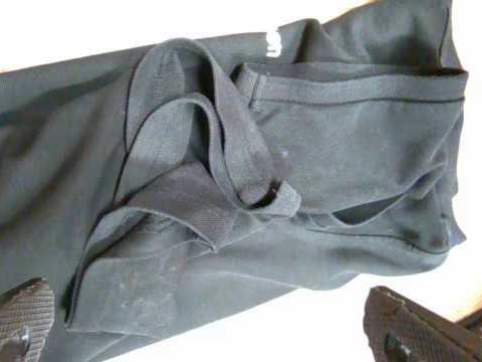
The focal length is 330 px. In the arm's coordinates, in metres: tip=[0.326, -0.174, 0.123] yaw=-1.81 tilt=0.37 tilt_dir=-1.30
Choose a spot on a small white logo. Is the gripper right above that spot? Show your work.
Small white logo: pixel (273, 36)
Spot straight below the gripper: (158, 208)
Error right in the picture ≈ 0.084 m
Error up in the picture ≈ 0.090 m
Picture right, in the arm's axes = (cos(yaw), sin(yaw)) = (cos(-1.81), sin(-1.81)) = (-0.237, -0.972)
Picture up, in the arm's axes = (-sin(yaw), cos(yaw)) = (0.972, -0.237)
Move = error right × picture right + error up × picture up = 0.084 × (-0.237, -0.972) + 0.090 × (0.972, -0.237) = (0.068, -0.103) m
New position = tip + move = (0.326, -0.174) + (0.068, -0.103) = (0.394, -0.277) m
Length of the move = √(0.068² + (-0.103)²) = 0.123 m
Lined up (within 0.02 m)? 0.123 ≥ 0.02, so no
